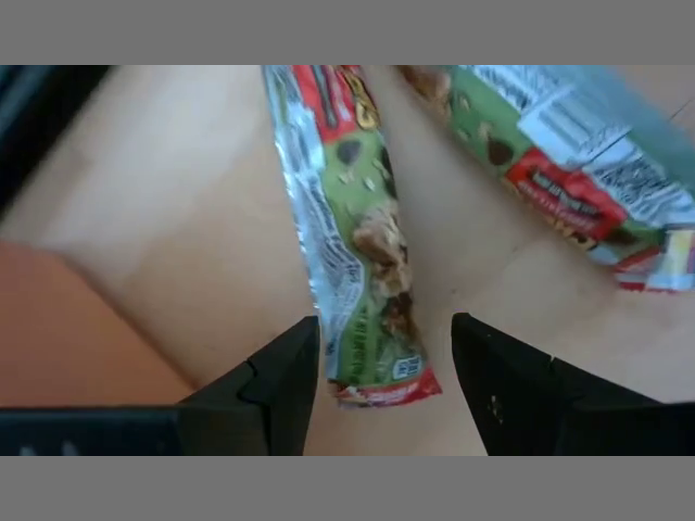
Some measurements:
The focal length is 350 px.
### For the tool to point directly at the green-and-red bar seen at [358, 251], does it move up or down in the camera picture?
up

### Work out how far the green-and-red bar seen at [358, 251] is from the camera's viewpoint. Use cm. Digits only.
10.4

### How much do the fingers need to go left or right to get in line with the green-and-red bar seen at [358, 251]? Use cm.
left 0.8

